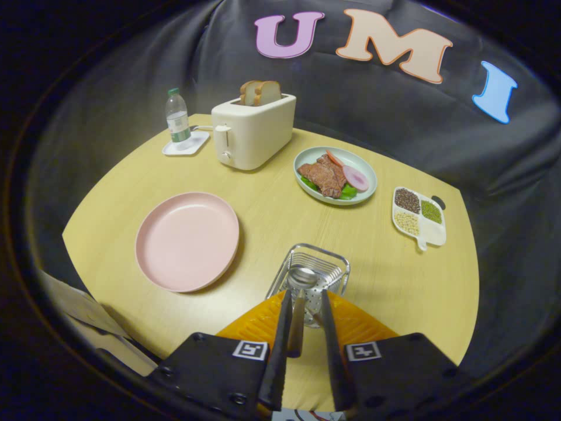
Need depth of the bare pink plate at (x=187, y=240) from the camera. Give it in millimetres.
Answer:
Somewhere near 316 mm.
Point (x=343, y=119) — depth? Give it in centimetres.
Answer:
It's roughly 59.1 cm from the lens.
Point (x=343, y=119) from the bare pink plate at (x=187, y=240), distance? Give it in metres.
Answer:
Just about 0.643 m.
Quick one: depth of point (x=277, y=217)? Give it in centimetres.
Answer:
36.5 cm.
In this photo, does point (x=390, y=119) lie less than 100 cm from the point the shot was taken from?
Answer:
Yep
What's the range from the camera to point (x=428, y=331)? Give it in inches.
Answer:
Its depth is about 7.8 in.
